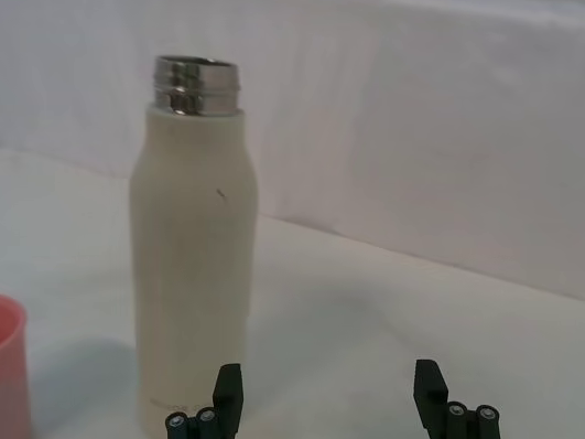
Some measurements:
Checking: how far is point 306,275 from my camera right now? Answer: 19.0 in.
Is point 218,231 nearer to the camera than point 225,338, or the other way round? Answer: Point 218,231.
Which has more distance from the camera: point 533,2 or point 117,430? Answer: Point 533,2.
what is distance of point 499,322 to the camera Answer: 16.9 in.
